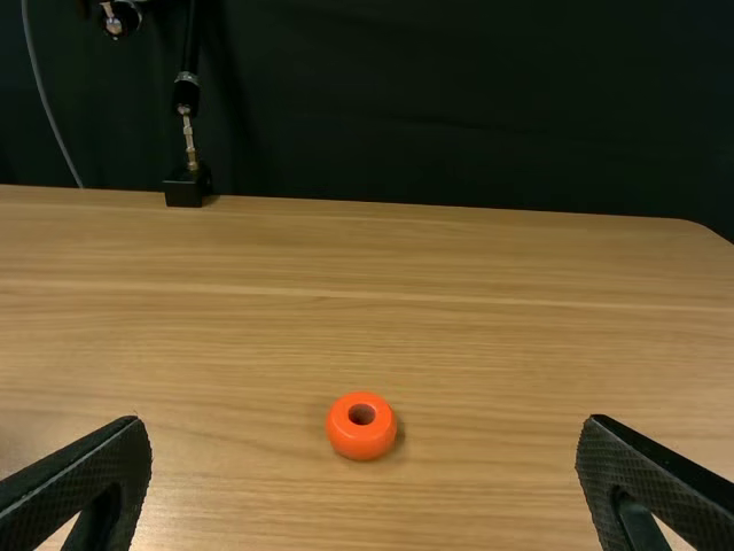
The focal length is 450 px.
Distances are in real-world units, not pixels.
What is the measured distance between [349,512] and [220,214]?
42.0 cm

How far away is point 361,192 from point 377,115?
0.12 metres

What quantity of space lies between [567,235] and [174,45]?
0.58 m

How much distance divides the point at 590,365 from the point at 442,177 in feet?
1.32

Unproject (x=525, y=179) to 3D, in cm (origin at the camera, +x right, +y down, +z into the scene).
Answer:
(25.5, -15.0, 68.2)

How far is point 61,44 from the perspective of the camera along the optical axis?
59.4 centimetres

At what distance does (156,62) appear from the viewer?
606mm

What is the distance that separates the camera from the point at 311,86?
0.63m

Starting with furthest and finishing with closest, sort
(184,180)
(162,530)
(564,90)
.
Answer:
(564,90) > (184,180) > (162,530)

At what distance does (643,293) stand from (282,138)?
1.677 feet

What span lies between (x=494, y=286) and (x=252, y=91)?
17.37 inches

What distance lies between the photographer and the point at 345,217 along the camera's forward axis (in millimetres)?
570

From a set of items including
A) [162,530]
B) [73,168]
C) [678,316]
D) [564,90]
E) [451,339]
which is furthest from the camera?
[73,168]

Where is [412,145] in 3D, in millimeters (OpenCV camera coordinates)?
(78, -197, 662)

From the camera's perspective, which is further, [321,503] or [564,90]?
[564,90]

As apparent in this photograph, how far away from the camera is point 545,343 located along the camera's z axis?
374 mm

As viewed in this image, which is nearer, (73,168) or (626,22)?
(626,22)

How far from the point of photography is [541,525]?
23.8 centimetres

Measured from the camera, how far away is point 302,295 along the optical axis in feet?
1.36

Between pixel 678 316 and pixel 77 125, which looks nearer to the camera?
pixel 678 316

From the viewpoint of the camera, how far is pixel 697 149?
64.9cm

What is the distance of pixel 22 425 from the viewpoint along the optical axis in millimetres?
278

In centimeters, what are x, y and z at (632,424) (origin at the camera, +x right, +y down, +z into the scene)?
(18.8, 10.1, 30.3)
